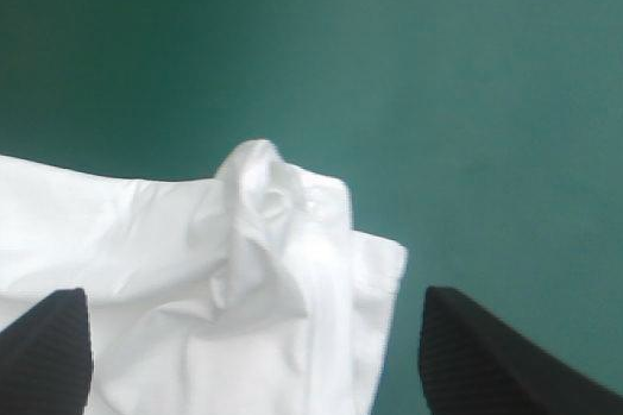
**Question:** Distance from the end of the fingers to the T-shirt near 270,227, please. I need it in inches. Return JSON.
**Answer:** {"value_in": 6.3}

